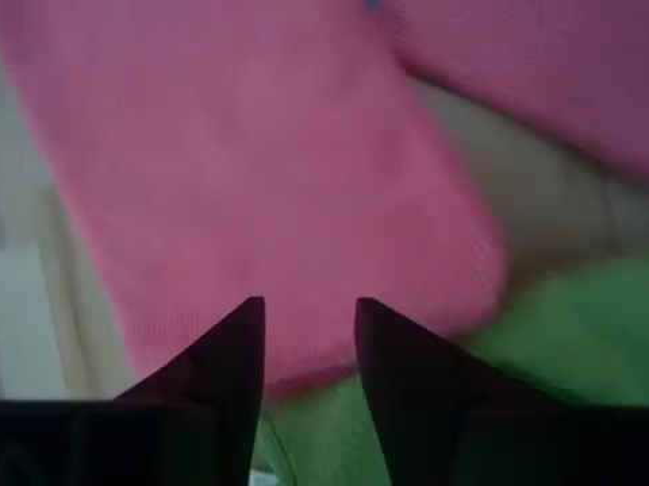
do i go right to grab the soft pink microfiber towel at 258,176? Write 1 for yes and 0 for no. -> 0
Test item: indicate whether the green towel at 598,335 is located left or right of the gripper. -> right
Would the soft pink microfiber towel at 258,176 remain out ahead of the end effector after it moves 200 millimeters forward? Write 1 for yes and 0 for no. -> 0
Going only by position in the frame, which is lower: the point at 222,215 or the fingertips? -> the fingertips
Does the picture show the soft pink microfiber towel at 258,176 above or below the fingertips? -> above
